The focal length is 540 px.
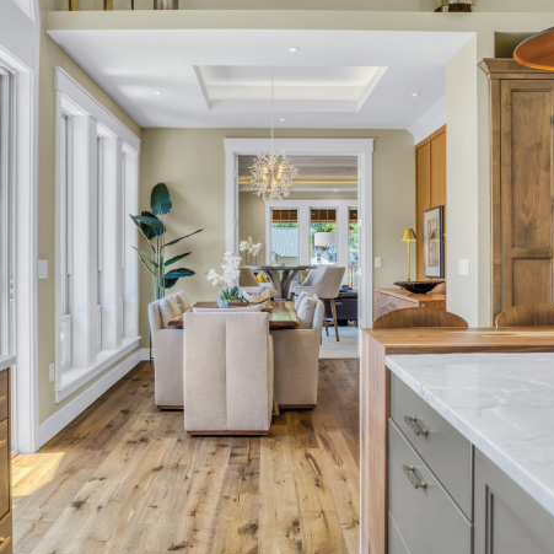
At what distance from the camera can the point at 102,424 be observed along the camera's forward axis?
371 cm

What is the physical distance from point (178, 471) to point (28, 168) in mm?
1921

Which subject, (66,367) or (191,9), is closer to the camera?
(191,9)

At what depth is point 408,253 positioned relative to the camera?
6274 millimetres

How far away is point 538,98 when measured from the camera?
11.1 feet

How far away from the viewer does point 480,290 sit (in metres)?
3.42

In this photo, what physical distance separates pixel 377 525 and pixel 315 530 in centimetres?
61

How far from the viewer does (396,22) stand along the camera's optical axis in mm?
3336

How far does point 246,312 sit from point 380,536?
6.00 feet

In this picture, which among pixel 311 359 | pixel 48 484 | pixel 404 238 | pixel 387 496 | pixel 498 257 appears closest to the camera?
pixel 387 496

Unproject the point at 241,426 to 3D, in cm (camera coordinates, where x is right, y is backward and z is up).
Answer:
(-23, -347, -96)

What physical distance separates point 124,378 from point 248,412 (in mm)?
2135

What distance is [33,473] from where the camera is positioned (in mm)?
2851

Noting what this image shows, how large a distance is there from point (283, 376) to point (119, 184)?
261cm

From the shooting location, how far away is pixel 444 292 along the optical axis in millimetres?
5165

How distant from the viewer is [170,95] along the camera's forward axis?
4.79 m

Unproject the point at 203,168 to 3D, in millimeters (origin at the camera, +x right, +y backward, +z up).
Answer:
(-855, -6141, 1253)

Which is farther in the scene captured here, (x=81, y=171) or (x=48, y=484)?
(x=81, y=171)

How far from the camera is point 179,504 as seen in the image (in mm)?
2535

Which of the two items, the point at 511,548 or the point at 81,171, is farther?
the point at 81,171

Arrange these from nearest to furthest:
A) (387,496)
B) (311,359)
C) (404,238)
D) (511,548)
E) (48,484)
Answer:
(511,548) → (387,496) → (48,484) → (311,359) → (404,238)

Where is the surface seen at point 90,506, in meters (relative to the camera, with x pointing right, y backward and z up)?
(-0.87, -2.48, -1.06)

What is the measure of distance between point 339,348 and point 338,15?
4.36 m
